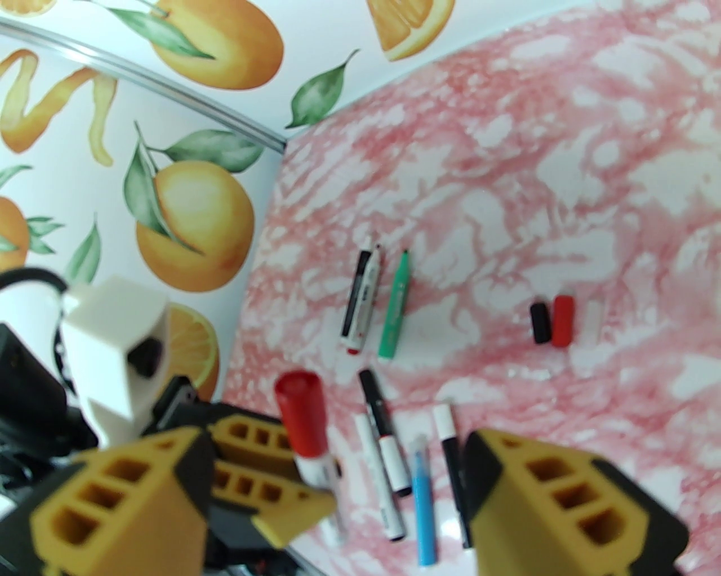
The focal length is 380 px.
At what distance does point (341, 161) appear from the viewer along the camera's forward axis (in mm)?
582

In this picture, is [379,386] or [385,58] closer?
[379,386]

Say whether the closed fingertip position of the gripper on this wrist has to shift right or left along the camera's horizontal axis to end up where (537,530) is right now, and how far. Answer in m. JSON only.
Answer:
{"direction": "right", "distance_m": 0.033}

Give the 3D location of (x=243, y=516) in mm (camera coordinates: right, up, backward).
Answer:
(-39, -101, -126)

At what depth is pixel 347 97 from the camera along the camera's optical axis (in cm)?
64.9

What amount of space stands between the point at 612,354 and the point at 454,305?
161 millimetres

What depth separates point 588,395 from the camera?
0.214 metres

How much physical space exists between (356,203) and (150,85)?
0.532 metres

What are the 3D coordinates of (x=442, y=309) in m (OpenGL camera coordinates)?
(0.099, -0.036, -0.349)

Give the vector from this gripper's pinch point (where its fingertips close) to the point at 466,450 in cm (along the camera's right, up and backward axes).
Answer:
(3.2, 0.1, 0.3)

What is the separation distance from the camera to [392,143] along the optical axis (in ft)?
1.608

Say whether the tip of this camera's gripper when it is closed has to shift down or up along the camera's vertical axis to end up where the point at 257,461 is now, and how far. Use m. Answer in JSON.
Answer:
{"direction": "down", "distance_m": 0.041}

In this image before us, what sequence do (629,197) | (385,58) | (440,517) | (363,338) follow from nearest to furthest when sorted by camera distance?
(629,197)
(440,517)
(363,338)
(385,58)

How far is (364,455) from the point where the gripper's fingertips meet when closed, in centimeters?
30.8

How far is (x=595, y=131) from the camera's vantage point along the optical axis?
259 millimetres

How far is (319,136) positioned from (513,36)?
407 millimetres

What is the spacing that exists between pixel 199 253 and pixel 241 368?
26.0 centimetres

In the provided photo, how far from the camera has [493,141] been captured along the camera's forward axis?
35.5 centimetres

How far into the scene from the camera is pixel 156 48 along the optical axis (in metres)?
0.563

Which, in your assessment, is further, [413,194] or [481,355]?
[413,194]

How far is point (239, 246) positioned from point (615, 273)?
71.2cm

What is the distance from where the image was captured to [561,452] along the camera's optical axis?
0.216 ft

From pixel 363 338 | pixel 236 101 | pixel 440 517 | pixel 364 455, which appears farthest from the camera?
pixel 236 101

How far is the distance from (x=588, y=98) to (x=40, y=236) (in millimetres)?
852

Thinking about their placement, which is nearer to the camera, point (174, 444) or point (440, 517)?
point (174, 444)

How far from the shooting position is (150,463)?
6.8cm

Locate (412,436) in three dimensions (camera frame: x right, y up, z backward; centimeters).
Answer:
(7.0, -15.6, -32.6)
